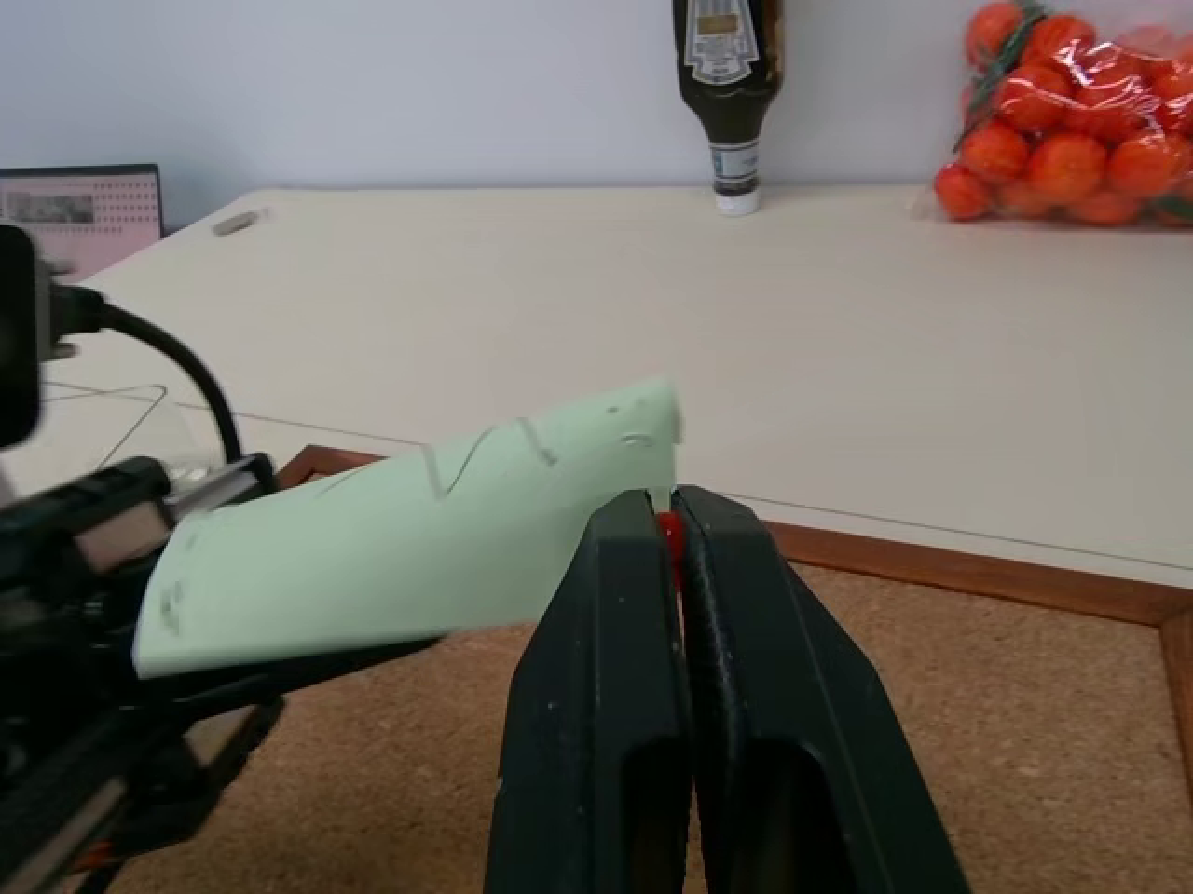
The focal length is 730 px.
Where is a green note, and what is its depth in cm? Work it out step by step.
Position in the image: (429, 541)
Endpoints: (136, 636), (673, 475)
Size in pixels = √((673 - 136)² + (636 - 475)²) = 561 px
Actual size ≈ 9.3 cm
Distance = focal length × actual size / size in pixels = 730 × 9.3 / 561 = 12.1 cm
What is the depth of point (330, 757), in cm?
24.5
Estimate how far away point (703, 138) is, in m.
0.628
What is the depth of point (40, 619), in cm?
11.5
